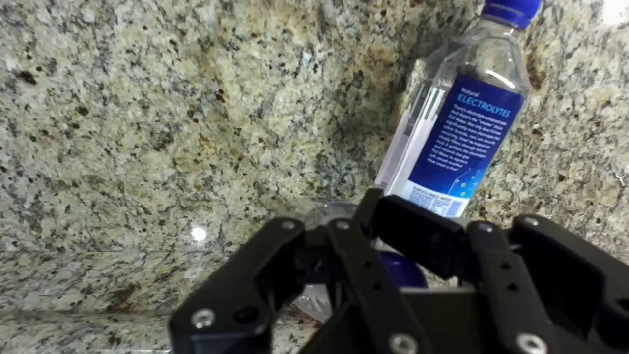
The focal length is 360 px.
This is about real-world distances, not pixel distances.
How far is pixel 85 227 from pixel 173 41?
0.614 feet

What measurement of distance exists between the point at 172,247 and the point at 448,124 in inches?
10.26

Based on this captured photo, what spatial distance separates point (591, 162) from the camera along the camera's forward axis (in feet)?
1.010

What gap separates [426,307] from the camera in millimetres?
91

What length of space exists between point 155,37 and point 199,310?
0.765ft

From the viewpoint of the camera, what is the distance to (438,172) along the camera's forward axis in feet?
0.773

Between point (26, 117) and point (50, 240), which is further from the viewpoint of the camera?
point (50, 240)

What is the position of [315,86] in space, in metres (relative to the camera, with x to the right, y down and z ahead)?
(-0.001, -0.070, 0.276)

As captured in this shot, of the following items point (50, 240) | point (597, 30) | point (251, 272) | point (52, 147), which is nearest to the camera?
point (251, 272)

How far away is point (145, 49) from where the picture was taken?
0.261m

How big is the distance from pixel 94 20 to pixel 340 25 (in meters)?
0.172

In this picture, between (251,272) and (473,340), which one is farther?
(251,272)

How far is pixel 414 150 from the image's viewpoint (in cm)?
23.9

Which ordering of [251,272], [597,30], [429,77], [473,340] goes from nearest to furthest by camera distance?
[473,340] → [251,272] → [429,77] → [597,30]

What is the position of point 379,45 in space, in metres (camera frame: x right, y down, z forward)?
(0.046, -0.097, 0.264)

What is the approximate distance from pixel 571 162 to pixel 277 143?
0.820ft

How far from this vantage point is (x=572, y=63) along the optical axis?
272 millimetres

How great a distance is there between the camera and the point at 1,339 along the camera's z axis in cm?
23.1

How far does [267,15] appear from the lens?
9.98 inches

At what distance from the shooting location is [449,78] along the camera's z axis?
224mm

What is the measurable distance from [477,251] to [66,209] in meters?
0.337

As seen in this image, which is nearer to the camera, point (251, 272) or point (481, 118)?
point (251, 272)

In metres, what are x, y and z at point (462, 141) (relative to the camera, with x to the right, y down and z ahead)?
(0.091, -0.023, 0.226)
